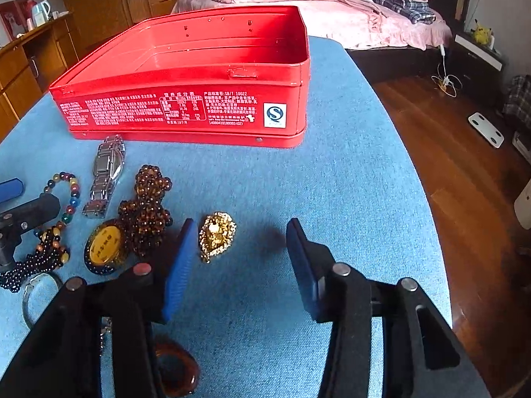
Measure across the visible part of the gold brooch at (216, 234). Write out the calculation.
True size ≈ 3.0 cm
Endpoints: (208, 263), (223, 211)
Size in pixels = sqrt((223 - 208)^2 + (263 - 211)^2) = 54 px
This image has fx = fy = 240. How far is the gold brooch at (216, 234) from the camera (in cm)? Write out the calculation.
Distance = focal length * true size / size in pixels = 240 * 3.0 / 54 = 13.3 cm
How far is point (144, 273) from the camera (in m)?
0.071
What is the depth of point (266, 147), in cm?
17.9
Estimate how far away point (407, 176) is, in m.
0.150
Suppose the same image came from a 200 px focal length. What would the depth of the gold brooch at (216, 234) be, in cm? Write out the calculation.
Distance = focal length * true size / size in pixels = 200 * 3.0 / 54 = 11.1 cm
